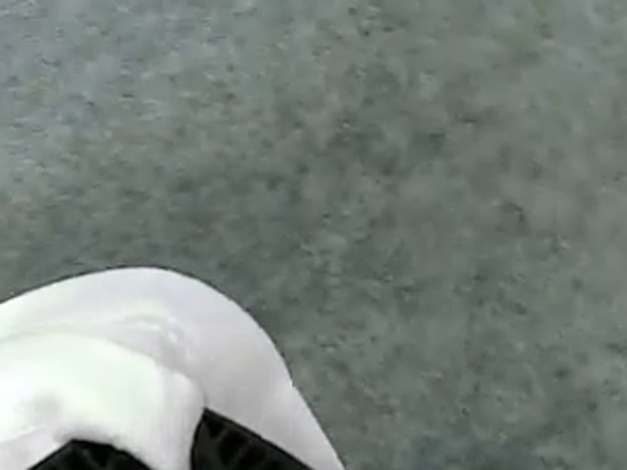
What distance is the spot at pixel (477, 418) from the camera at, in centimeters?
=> 34.6 cm
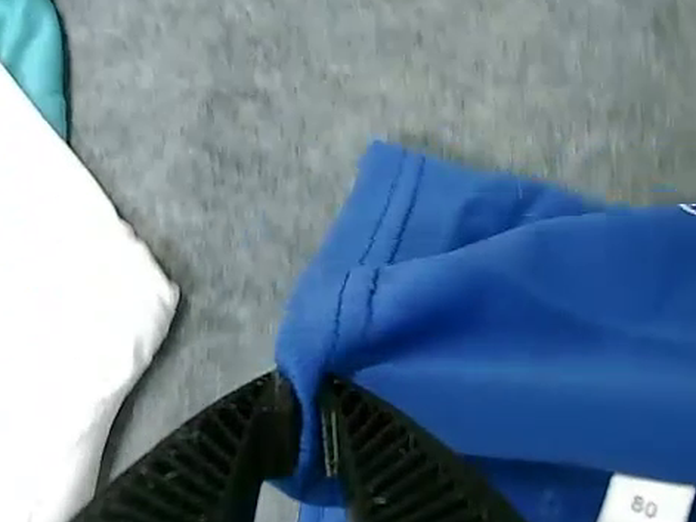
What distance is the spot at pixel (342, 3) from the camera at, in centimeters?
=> 21.6 cm
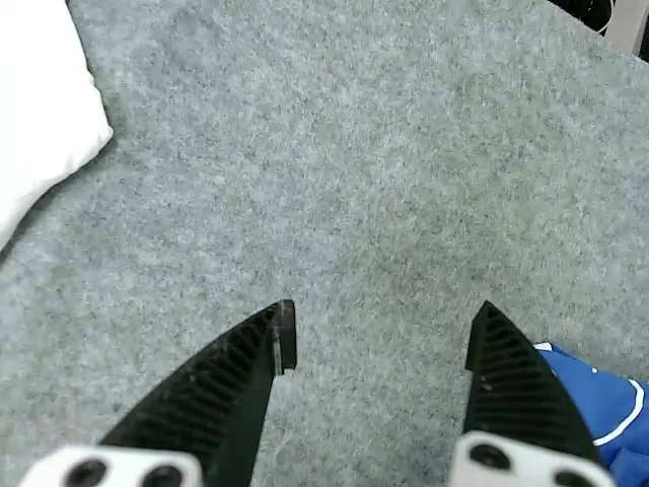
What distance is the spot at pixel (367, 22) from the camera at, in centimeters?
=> 23.7 cm
